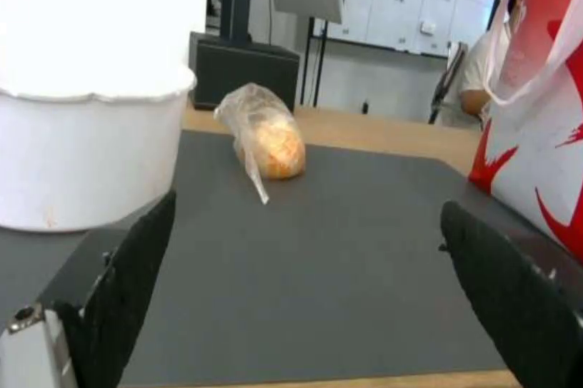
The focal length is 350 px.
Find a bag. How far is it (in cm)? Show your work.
Position in the image: (267, 144)
Edges: (237, 154), (294, 122)
Size in the image = √((294 - 237)² + (154 - 122)²) = 65 px
Real size ≈ 7.8 cm
Distance = focal length × real size / size in the image = 350 × 7.8 / 65 = 42.0 cm
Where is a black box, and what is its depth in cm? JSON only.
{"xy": [224, 65], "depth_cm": 64.4}
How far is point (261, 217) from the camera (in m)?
0.35
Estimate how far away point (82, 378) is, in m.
0.08
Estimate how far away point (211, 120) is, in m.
0.59
